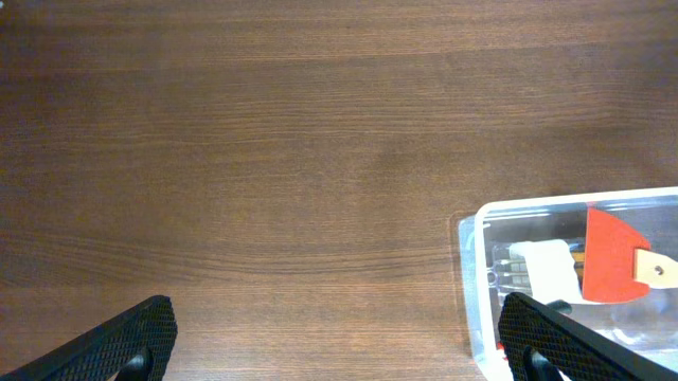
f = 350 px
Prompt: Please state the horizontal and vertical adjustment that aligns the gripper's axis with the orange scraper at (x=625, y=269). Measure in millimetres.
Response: 296 mm to the right / 156 mm down.

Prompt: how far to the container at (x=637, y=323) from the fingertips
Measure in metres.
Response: Approximately 0.445 m.

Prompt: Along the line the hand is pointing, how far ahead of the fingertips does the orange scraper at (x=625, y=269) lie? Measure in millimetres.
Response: Approximately 211 mm.

